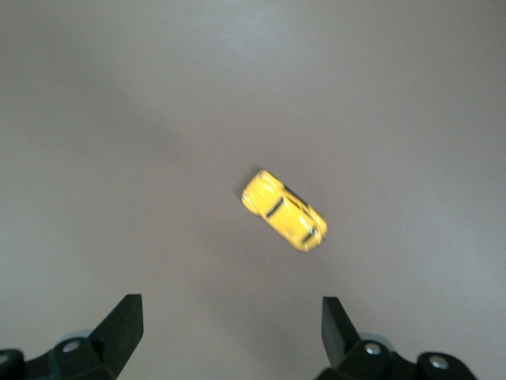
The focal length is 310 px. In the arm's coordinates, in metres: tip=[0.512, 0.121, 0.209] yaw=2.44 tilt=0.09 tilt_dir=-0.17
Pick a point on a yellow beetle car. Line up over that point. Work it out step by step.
Yellow beetle car: at (266, 197)
Going straight down, the gripper lands at: (257, 213)
Gap right in the image ≈ 0.012 m
Gap up in the image ≈ 0.025 m
Image right, in the arm's axes = (cos(yaw), sin(yaw)) = (cos(2.44), sin(2.44)) = (-0.764, 0.645)
Image up, in the arm's axes = (-sin(yaw), cos(yaw)) = (-0.645, -0.764)
Move = gap right × image right + gap up × image up = 0.012 × (-0.764, 0.645) + 0.025 × (-0.645, -0.764) = (-0.025, -0.011) m
New position = tip + move = (0.512, 0.121) + (-0.025, -0.011) = (0.487, 0.110) m
Distance to move = √((-0.025)² + (-0.011)²) = 0.027 m
Lined up to begin with (within 0.02 m)? 0.027 ≥ 0.02, so no
